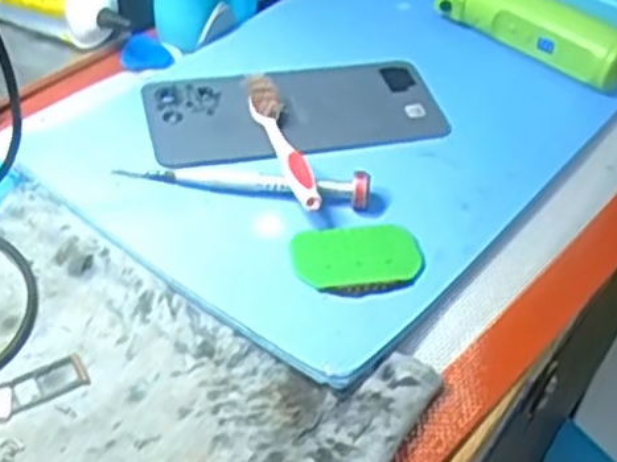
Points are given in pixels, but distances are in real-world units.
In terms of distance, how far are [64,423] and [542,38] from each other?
337mm

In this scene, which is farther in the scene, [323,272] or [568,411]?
[568,411]

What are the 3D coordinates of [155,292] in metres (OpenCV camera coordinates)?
(-0.066, 0.026, 0.373)

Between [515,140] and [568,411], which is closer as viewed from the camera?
[515,140]

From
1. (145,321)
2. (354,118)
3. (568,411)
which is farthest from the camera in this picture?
(568,411)

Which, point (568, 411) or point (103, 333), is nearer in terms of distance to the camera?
point (103, 333)

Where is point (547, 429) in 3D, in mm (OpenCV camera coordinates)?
(164, 136, 602)

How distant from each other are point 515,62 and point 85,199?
0.874ft

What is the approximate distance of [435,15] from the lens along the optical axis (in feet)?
1.768

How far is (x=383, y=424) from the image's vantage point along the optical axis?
12.96 inches

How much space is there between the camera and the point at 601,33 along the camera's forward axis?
19.27 inches

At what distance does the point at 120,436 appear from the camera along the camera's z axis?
0.326 metres

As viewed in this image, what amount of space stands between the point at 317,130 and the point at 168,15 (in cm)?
11.7

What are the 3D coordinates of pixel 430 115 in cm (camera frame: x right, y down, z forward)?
(6.5, -6.2, 47.2)

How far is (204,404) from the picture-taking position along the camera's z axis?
0.334 metres

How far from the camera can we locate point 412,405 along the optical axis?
33.8cm

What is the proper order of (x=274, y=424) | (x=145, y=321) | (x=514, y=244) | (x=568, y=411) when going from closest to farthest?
(x=274, y=424)
(x=145, y=321)
(x=514, y=244)
(x=568, y=411)

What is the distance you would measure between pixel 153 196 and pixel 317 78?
13.0 cm

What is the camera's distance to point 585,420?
4.114ft

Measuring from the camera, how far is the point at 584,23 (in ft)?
1.629

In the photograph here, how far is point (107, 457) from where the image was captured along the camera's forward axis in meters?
0.321

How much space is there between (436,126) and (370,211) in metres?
0.080

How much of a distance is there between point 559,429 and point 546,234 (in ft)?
0.733
